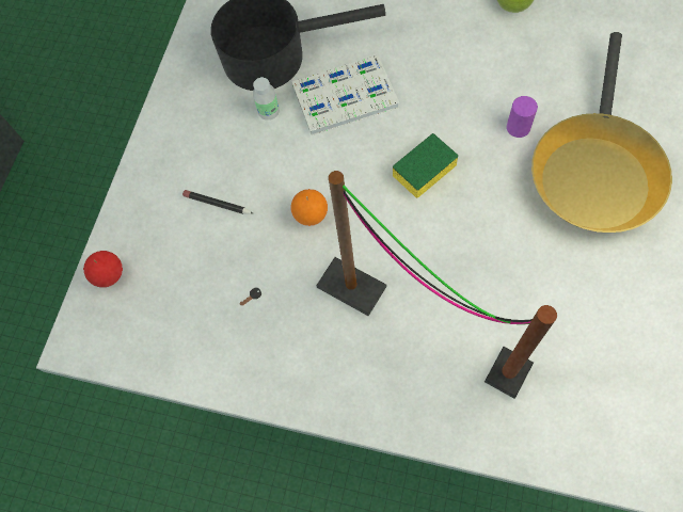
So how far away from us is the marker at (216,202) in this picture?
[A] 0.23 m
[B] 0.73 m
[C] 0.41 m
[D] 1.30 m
D
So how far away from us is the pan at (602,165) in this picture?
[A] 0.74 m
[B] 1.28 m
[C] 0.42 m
B
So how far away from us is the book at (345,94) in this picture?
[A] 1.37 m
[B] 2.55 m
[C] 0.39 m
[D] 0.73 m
A
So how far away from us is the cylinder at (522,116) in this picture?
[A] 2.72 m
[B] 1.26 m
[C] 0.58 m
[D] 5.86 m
B
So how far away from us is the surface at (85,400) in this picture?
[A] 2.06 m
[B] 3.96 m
A
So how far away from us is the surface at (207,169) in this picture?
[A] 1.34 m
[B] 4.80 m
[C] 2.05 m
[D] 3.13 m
A
